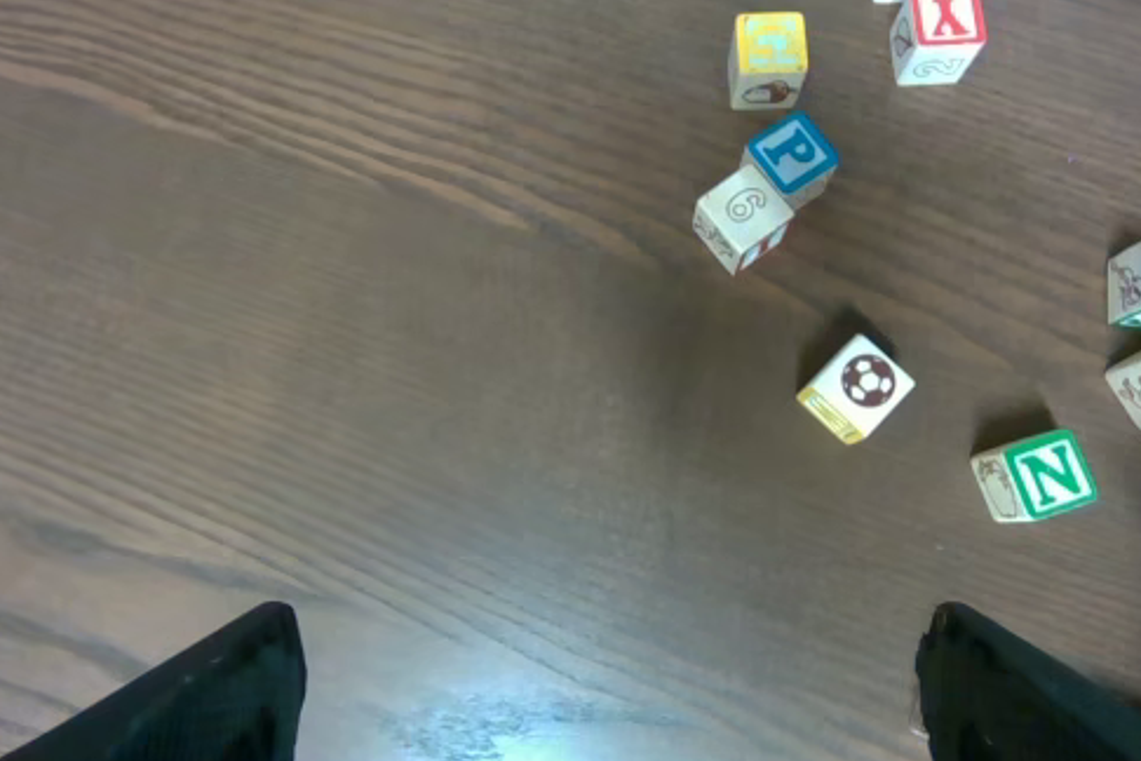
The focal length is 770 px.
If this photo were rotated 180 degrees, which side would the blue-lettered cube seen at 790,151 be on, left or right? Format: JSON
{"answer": "left"}
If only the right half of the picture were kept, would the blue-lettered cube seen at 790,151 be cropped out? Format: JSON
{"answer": "no"}
